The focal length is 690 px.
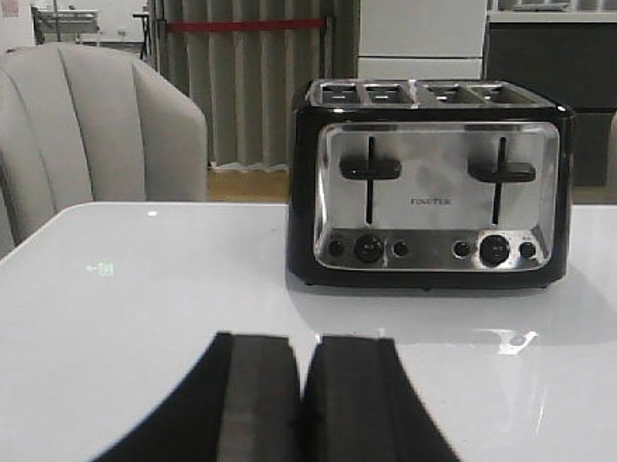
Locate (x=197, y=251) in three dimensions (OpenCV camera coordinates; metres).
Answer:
(-0.123, 0.022, 0.762)

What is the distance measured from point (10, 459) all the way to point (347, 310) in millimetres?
299

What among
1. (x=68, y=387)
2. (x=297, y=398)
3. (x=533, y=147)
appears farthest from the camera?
(x=533, y=147)

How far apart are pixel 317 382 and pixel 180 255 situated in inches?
26.24

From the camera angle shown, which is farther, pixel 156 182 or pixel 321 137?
pixel 156 182

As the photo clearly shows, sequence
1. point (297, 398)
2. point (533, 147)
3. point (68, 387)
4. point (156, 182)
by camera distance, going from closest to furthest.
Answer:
point (297, 398)
point (68, 387)
point (533, 147)
point (156, 182)

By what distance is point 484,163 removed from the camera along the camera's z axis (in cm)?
61.0

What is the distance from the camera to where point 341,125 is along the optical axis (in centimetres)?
60.4

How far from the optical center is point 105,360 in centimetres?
53.7

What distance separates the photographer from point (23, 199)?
4.379 feet

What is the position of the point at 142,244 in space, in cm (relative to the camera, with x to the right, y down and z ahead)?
(-18.9, 1.5, 78.7)

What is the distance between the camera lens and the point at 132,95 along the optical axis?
147.9 centimetres

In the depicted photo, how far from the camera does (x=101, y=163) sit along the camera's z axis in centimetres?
146.7

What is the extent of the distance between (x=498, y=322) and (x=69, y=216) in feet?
1.827

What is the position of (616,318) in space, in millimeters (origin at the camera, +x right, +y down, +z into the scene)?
(266, 76, 602)

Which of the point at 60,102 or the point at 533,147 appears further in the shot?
the point at 60,102

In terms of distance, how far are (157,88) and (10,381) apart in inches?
42.58

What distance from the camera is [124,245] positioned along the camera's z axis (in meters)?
0.782

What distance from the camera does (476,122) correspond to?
1.962ft

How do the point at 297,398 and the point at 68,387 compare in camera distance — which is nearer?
the point at 297,398

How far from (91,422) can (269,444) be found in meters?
0.409

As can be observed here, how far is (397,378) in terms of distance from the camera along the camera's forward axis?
0.338 feet

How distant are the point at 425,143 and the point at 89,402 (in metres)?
0.346
